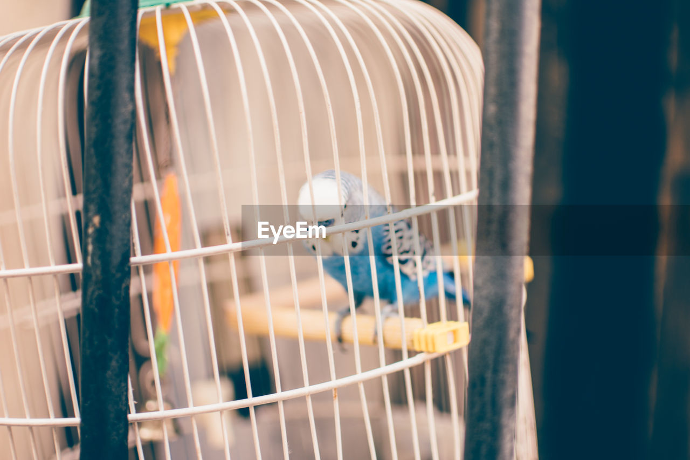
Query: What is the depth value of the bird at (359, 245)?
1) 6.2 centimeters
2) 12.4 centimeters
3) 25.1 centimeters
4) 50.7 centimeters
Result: 4
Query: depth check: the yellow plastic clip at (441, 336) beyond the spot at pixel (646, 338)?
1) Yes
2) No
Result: 2
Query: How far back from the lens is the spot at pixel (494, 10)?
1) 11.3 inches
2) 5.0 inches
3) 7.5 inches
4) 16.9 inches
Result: 1
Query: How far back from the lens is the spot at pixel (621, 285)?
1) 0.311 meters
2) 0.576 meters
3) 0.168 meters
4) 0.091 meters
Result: 2
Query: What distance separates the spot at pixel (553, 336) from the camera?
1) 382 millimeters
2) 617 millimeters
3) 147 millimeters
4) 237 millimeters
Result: 2
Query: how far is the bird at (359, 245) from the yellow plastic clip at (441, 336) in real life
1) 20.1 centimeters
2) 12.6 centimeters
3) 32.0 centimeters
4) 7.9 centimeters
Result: 2
